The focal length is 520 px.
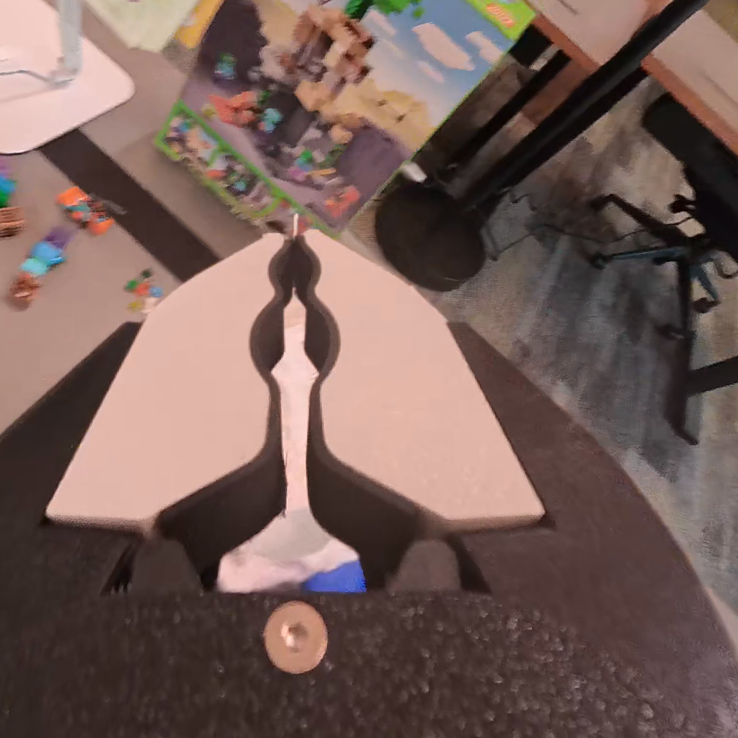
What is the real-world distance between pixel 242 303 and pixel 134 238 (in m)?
0.367

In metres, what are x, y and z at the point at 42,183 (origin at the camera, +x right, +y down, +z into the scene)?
(-0.270, -0.155, 0.374)

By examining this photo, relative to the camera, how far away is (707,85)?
130.2 centimetres

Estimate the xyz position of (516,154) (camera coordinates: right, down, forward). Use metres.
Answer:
(0.389, -0.590, 1.372)

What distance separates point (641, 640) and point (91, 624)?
0.181ft

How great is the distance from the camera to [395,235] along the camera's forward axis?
1562 millimetres

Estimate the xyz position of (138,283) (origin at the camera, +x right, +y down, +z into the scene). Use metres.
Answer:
(-0.187, -0.072, 0.391)

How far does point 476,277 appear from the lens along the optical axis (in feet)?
5.828

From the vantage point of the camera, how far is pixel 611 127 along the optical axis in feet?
9.383

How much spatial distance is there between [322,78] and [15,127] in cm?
26.5

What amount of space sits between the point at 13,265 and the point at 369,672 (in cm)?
40.7

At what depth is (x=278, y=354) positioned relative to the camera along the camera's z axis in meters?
0.106

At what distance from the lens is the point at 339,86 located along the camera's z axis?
1.151 ft

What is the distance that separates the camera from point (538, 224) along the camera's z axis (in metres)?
2.097

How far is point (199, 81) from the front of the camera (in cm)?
38.7

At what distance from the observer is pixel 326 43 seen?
1.090 ft
